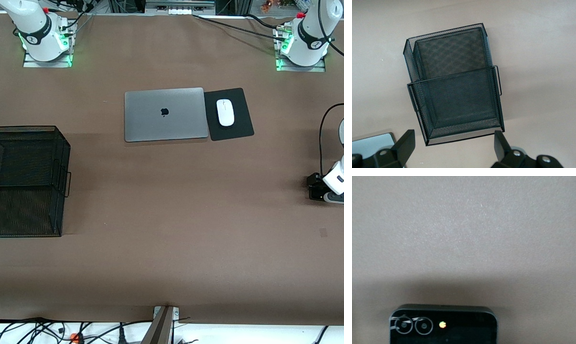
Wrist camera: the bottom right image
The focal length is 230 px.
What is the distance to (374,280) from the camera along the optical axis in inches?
6.10

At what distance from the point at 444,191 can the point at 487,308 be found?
8.5cm

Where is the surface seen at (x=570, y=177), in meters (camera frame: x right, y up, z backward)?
(0.072, 0.056, -0.160)

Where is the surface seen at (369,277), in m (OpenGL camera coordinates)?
(-0.067, -0.012, -0.155)

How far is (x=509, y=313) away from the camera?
15.9 cm

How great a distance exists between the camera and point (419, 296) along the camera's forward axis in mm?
156

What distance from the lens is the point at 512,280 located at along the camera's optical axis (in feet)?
0.52

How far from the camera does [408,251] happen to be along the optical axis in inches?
6.14

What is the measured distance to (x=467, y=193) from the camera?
0.16 metres

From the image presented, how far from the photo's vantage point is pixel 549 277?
0.525ft

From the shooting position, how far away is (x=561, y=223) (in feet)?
0.53

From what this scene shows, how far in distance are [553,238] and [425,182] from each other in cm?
9.7

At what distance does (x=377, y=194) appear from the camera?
0.508 ft

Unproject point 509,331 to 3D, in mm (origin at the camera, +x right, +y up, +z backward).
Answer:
(32, -51, -159)

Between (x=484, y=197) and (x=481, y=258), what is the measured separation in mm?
42

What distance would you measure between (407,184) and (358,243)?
5.4 centimetres

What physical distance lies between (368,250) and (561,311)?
0.14 m

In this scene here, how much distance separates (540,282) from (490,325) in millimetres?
49
